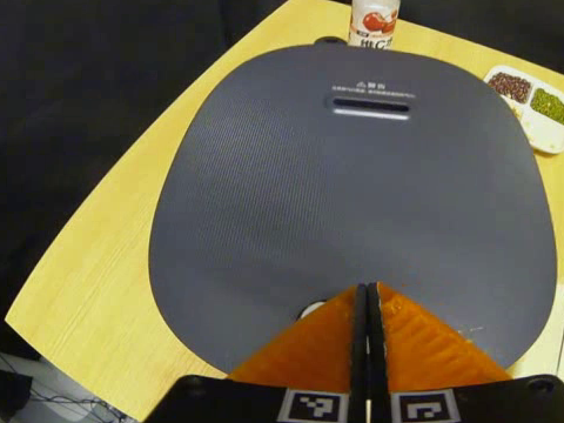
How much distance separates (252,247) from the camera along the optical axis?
166 millimetres

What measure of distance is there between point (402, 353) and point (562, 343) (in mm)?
297

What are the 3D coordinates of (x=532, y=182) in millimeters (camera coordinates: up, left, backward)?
(12, -131, -166)

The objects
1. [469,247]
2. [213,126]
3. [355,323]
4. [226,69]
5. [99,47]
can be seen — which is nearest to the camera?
[355,323]

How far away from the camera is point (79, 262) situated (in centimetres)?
36.2

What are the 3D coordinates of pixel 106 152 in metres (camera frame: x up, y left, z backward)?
(0.139, 0.453, -0.870)

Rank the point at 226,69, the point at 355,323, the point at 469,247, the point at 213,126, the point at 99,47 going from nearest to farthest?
the point at 355,323 < the point at 469,247 < the point at 213,126 < the point at 226,69 < the point at 99,47

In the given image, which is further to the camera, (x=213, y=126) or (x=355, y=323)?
(x=213, y=126)

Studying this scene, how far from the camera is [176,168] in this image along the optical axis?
18.8cm

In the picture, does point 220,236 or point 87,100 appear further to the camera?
point 87,100

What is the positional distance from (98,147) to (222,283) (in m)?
0.830

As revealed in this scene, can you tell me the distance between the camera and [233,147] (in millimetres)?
192

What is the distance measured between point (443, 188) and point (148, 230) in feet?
1.001

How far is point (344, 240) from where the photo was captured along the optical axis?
0.165 meters

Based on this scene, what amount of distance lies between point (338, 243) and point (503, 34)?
61.6 centimetres

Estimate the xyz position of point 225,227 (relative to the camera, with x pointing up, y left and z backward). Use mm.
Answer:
(-9, 26, -172)

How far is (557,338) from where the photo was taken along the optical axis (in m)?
0.271

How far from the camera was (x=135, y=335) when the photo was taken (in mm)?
323

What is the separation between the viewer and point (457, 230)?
161mm

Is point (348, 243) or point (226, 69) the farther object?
point (226, 69)

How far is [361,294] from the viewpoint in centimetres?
14.1

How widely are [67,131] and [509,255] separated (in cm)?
87.1

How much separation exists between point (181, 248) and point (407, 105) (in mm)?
151
